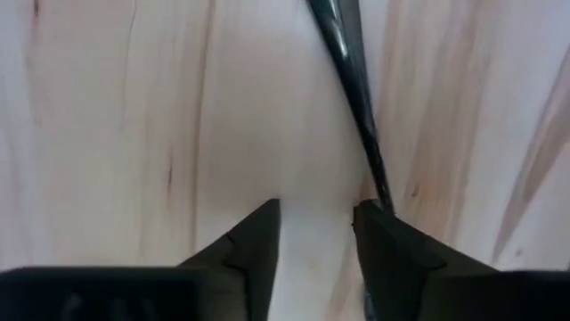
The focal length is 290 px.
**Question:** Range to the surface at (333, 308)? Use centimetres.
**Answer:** 11.3 centimetres

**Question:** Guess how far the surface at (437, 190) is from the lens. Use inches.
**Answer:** 4.0 inches

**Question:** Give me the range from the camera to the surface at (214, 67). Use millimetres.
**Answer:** 84 millimetres

